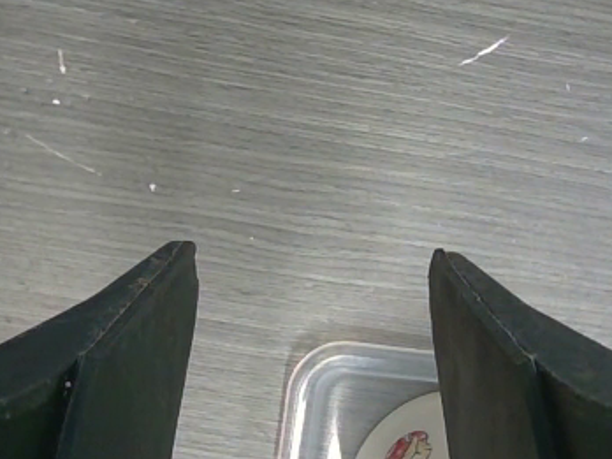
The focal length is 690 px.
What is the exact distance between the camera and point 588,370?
8.3 centimetres

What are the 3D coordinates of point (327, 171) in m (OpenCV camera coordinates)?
(0.010, -0.026, 0.307)

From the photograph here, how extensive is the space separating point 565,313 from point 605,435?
0.275 metres

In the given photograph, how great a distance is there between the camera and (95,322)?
10.1 centimetres

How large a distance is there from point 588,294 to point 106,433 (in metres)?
0.275

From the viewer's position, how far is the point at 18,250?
30.8 centimetres

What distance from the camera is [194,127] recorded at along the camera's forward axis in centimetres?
30.3

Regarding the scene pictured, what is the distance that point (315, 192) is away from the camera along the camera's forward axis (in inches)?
12.13

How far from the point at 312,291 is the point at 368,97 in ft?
0.295

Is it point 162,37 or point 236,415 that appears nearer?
point 162,37

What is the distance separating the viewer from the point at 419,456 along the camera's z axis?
26.6 centimetres

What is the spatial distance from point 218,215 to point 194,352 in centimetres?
6.3

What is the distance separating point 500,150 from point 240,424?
0.561 ft

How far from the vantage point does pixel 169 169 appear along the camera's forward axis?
0.305 meters

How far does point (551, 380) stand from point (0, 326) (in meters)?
0.285

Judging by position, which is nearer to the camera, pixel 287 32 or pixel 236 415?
pixel 287 32

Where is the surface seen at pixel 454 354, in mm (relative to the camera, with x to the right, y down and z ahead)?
(26, 22, 123)

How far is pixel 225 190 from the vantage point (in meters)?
0.307

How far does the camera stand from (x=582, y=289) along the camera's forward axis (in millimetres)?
317

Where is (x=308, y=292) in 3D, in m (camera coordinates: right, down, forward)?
(0.001, 0.028, 0.314)
